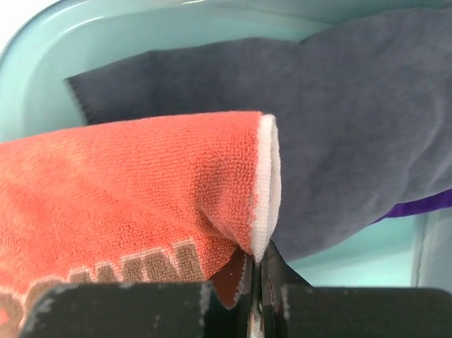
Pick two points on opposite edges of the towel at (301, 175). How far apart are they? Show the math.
True size ≈ 15.9 cm
Opposite edges: (278, 41), (314, 252)
Apparent size = sqrt((314 - 278)^2 + (252 - 41)^2) = 214 px
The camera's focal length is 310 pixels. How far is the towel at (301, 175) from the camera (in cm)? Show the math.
Distance = focal length * true size / apparent size = 310 * 15.9 / 214 = 23.0 cm
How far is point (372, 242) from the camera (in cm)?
30.1
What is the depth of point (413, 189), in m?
0.248
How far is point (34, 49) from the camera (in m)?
0.206
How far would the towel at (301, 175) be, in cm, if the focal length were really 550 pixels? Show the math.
Distance = focal length * true size / apparent size = 550 * 15.9 / 214 = 40.9 cm
